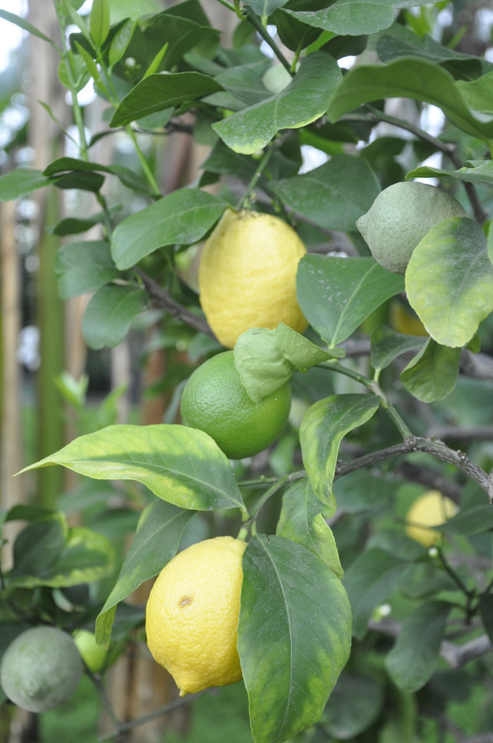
Operator: Which is of larger size, the ripe yellow lemon near (197, 615) or the green leaf near (155, 464)? Tell me briefly.
Robot: the green leaf
Operator: How far does the camera sit from the green unripe lemon near (403, 221)? Tell me briefly.
Robot: Somewhere near 43.2 centimetres.
Operator: Camera-to-lemon stem near (375, 391) range? Tell me briefly.
Robot: 48.3 centimetres or so.
